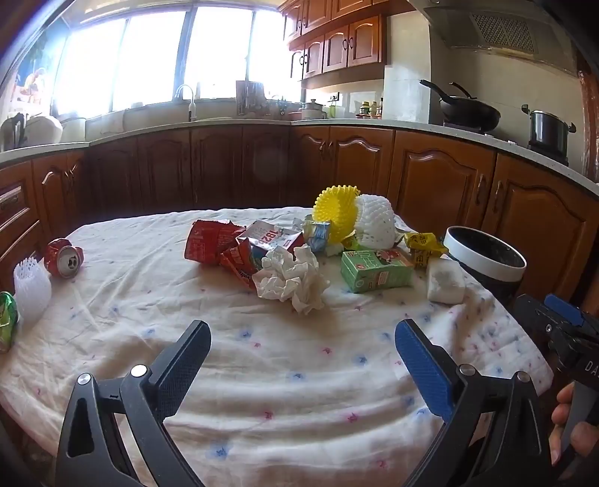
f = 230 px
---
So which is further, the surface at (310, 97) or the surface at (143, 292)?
The surface at (310, 97) is the more distant one.
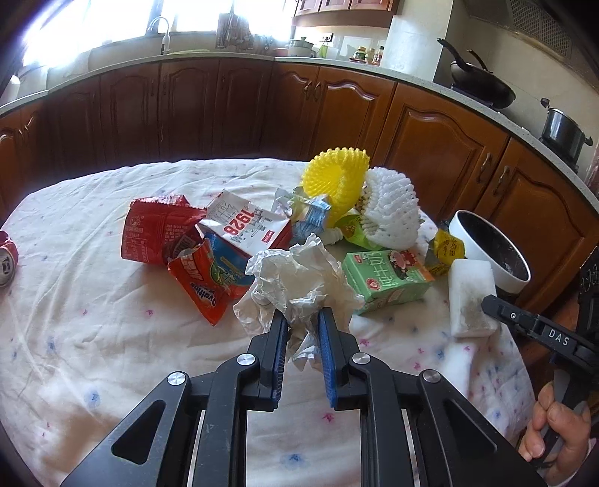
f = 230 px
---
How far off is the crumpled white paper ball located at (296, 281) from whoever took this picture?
It's roughly 11.0 centimetres from the lens.
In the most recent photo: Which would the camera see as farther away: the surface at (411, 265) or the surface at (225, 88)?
The surface at (225, 88) is deeper.
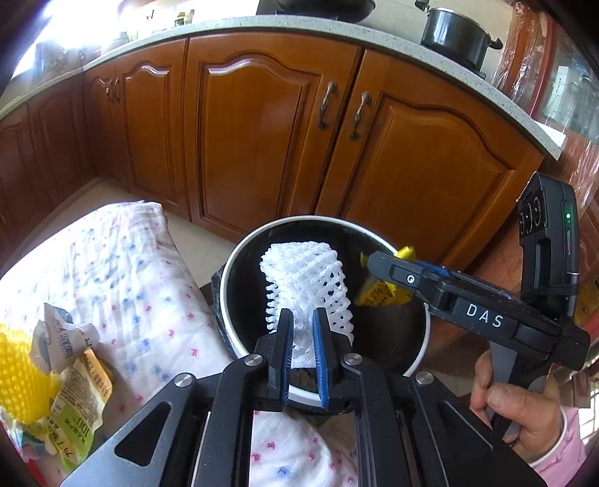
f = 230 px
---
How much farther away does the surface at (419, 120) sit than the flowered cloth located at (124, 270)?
The surface at (419, 120) sits 16.8 centimetres further back.
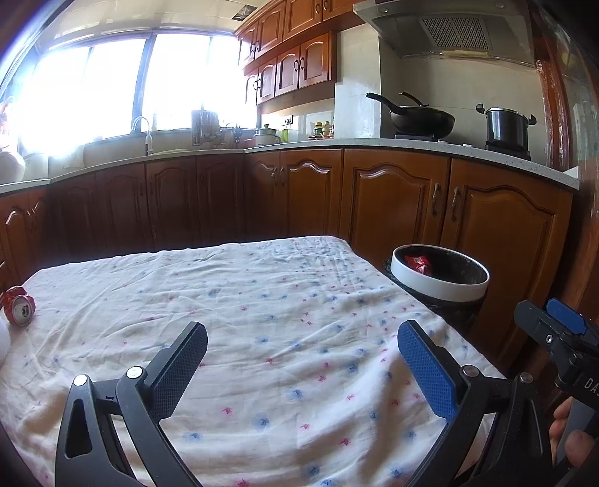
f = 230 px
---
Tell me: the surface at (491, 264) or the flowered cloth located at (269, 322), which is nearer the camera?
The flowered cloth located at (269, 322).
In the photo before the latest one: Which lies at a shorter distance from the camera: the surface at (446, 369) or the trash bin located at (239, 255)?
the trash bin located at (239, 255)
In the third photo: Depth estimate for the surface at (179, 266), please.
Approximately 23.0 centimetres.
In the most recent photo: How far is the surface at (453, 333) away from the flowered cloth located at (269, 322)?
23.2 centimetres
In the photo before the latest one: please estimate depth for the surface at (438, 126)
Roughly 35.0 centimetres from the viewpoint.
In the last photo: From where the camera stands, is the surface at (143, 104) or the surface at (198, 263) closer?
the surface at (198, 263)
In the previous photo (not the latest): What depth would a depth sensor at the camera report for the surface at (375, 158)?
The camera is 45.3 centimetres from the surface at (375, 158).
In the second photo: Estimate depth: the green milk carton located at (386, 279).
Around 19.8 centimetres.
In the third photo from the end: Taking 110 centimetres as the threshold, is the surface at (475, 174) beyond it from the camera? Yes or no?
no
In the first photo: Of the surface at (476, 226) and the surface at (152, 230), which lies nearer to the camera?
The surface at (152, 230) is closest.
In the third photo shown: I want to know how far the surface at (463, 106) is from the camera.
It's about 29.4 centimetres away.
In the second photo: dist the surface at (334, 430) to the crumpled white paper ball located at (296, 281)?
They're about 11.0 centimetres apart.
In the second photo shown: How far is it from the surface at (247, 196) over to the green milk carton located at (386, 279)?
Estimated: 20.8 centimetres.
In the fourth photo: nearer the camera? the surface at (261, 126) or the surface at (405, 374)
The surface at (405, 374) is closer to the camera.
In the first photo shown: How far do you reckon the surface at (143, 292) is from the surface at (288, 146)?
My estimate is 155.6 centimetres.
